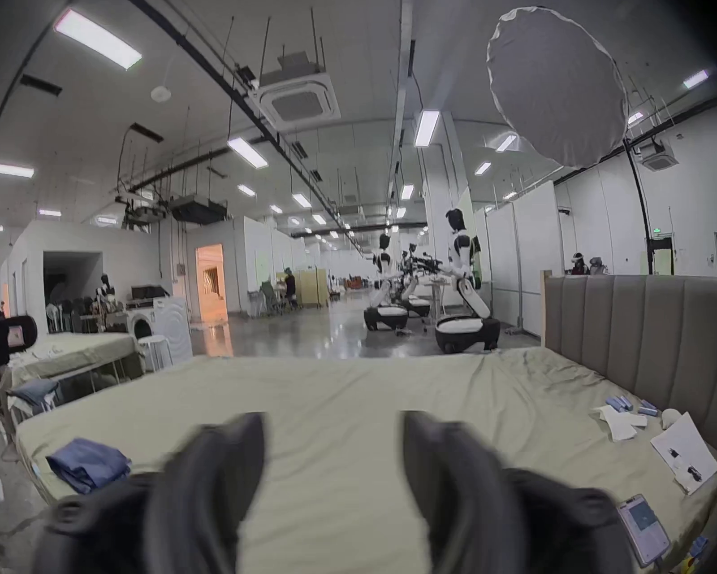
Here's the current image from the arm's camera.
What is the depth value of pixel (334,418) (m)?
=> 0.62m
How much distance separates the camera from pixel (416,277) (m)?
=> 5.19m
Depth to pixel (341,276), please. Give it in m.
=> 8.31m
